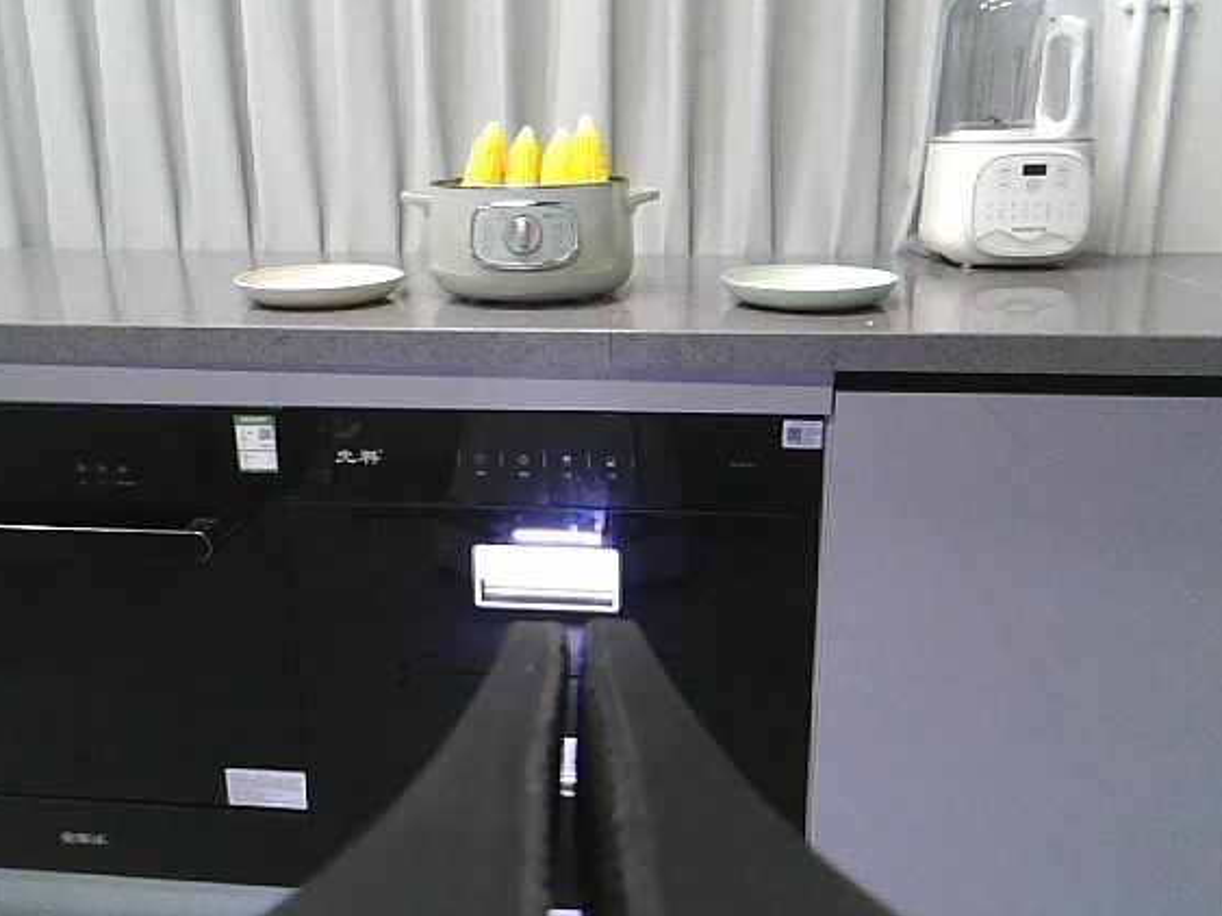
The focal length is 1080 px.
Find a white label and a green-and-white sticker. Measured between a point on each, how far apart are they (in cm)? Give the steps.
White label: pixel (265, 789), depth ≈ 131.5 cm
Green-and-white sticker: pixel (259, 439), depth ≈ 118.4 cm
Offset across the image ≈ 42.6 cm
Depth offset = 131.5 - 118.4 = 13.1 cm
Straight-line distance = sqrt(offset across the image^2 + depth offset^2) = sqrt(42.6^2 + 13.1^2) = 44.6 cm
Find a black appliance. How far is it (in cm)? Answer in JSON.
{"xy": [57, 641], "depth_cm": 127.7}
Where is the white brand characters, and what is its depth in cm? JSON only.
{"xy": [359, 456], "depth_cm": 117.9}
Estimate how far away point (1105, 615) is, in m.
1.13
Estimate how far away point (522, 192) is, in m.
1.17
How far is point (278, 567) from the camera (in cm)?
122.6
